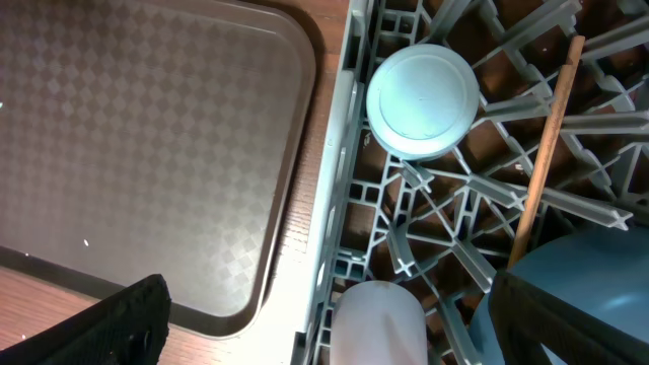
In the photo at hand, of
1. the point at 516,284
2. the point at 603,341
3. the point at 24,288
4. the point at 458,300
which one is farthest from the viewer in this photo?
the point at 24,288

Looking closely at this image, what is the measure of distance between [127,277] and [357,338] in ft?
0.809

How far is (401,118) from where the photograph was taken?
17.3 cm

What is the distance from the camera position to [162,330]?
9.3cm

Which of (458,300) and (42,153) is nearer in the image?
(458,300)

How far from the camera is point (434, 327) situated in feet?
0.931

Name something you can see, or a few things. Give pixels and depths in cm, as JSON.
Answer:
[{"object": "rack", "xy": [335, 152], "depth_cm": 18.2}]

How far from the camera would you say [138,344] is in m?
0.082

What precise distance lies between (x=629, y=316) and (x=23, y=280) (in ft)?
1.723

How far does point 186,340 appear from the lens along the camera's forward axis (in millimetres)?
328

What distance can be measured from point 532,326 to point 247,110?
0.851ft

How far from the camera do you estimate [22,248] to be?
1.123 ft

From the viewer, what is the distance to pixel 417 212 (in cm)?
26.8

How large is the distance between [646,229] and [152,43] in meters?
0.399

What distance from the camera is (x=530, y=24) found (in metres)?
0.225

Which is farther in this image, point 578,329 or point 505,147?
point 505,147

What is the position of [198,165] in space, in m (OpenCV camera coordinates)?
(-0.113, -0.014, 0.302)

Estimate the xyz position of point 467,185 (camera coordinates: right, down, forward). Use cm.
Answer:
(11.3, 0.3, 25.4)
